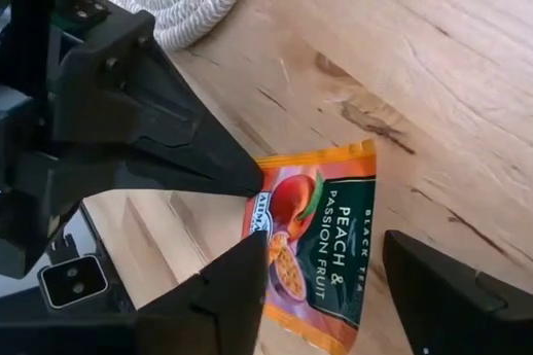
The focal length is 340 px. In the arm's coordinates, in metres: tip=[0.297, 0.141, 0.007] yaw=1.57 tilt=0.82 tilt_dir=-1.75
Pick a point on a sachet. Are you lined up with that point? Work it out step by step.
Sachet: pixel (315, 247)
Spot straight below the gripper: (341, 238)
Offset right in the image ≈ -0.010 m
Offset up in the image ≈ -0.006 m
Image right, in the arm's axes = (cos(yaw), sin(yaw)) = (cos(1.57), sin(1.57)) = (0.001, 1.000)
Image up, in the arm's axes = (-sin(yaw), cos(yaw)) = (-1.000, 0.001)
Move = offset right × image right + offset up × image up = -0.010 × (0.001, 1.000) + (-0.006) × (-1.000, 0.001) = (0.006, -0.010) m
Target = tip + move = (0.297, 0.141) + (0.006, -0.010) = (0.303, 0.131) m
Distance to move = √(0.006² + (-0.010)²) = 0.012 m
Lined up (within 0.02 m)? 0.012 < 0.02, so yes
